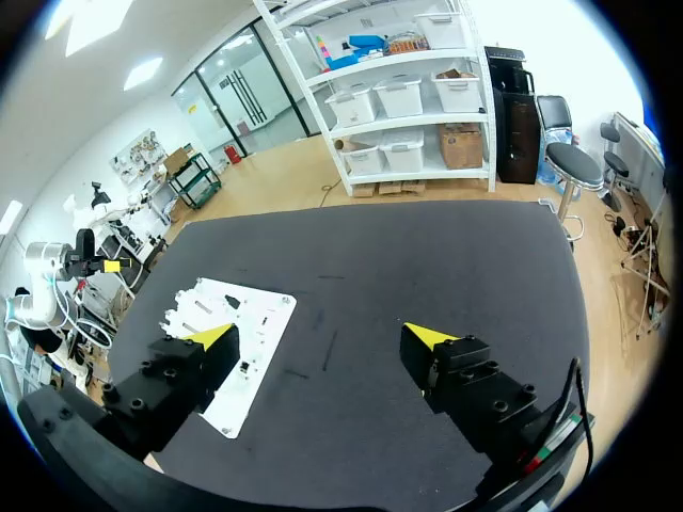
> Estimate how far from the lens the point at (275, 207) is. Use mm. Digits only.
1972
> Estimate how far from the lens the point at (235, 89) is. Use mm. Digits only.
2568
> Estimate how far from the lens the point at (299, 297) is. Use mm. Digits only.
366
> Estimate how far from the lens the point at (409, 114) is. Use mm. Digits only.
1088
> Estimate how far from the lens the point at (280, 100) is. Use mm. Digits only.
2673
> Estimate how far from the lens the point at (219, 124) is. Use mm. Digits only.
3090
